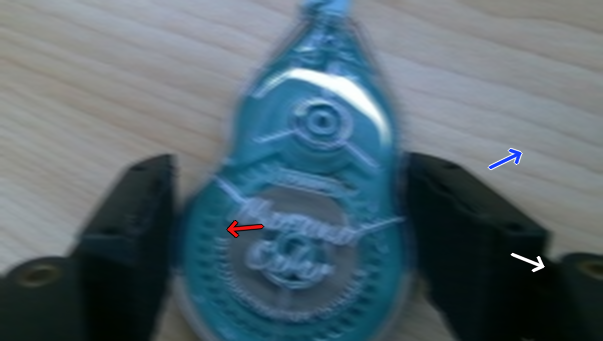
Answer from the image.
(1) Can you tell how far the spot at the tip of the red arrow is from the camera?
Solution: 3.3 inches
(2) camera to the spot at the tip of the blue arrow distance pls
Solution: 4.7 inches
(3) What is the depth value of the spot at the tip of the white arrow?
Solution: 2.8 inches
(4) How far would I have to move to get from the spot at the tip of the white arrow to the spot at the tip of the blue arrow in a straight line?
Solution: 2.2 inches
